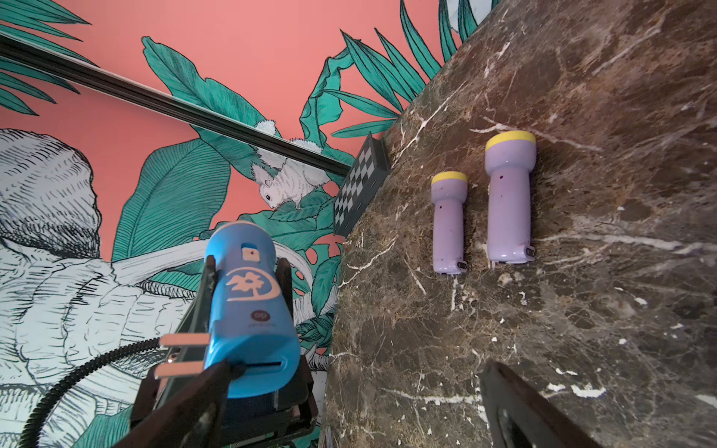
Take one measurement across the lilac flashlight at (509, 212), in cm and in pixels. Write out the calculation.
Actual size: about 12.2 cm
Edge pixels: (508, 263), (511, 131)
Apparent size = sqrt((511 - 508)^2 + (263 - 131)^2) = 132 px
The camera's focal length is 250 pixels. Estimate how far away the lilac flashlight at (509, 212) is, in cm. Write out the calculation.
Depth = focal length * actual size / apparent size = 250 * 12.2 / 132 = 23.1 cm
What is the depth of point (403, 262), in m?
0.437
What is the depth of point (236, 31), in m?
0.487
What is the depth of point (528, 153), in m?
0.244
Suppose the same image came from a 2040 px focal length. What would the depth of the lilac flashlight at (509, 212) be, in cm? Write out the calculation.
Depth = focal length * actual size / apparent size = 2040 * 12.2 / 132 = 188.5 cm
